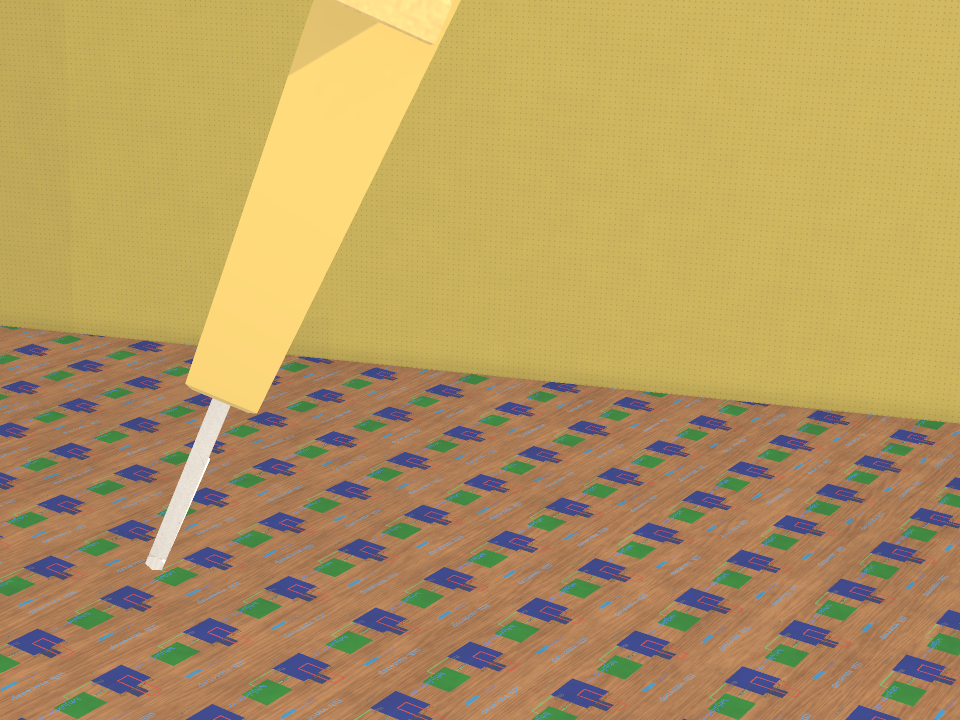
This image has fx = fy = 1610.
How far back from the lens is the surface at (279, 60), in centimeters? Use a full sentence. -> The estimated depth of the surface at (279, 60) from the camera is 362 cm.
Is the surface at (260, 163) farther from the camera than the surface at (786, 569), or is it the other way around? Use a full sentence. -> Seen from the camera, of the surface at (260, 163) and the surface at (786, 569) the further one is the surface at (786, 569).
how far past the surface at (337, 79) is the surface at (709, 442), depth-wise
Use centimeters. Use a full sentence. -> Relative to the surface at (337, 79), the surface at (709, 442) is further back by 313 cm.
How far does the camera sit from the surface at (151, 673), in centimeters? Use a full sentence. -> The camera is separated from the surface at (151, 673) by 241 cm.
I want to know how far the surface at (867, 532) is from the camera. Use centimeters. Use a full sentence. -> The surface at (867, 532) appears at a camera distance of 294 cm.
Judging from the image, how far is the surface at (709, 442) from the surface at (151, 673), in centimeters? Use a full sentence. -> In the real scene, the surface at (709, 442) and the surface at (151, 673) are separated by 139 cm, point to point.
